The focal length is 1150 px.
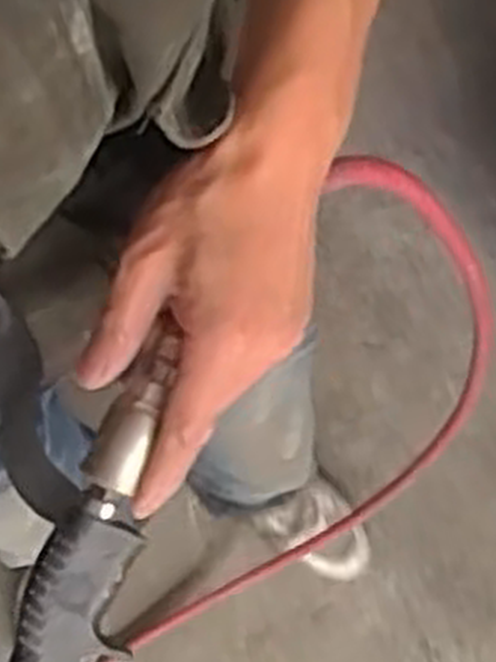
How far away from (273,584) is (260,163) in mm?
1021

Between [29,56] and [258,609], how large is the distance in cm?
113.7

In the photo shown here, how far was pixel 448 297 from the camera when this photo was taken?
5.029 ft

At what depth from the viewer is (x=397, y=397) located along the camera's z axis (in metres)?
1.489

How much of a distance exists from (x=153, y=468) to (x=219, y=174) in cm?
12.0

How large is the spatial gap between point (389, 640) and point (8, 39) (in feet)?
3.874

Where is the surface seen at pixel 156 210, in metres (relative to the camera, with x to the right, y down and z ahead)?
(-0.035, -0.046, 0.456)

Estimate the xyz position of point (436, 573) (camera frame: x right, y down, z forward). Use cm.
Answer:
(23.6, 30.3, 141.1)

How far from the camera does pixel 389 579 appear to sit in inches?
55.54

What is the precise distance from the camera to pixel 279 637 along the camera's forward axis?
1380mm

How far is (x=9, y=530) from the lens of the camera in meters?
0.850

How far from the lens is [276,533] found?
53.89 inches

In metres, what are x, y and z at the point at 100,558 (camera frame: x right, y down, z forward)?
(-0.062, 0.095, 0.476)

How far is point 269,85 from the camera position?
1.461ft

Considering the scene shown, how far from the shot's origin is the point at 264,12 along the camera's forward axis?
17.47 inches

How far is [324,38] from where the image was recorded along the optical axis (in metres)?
0.445
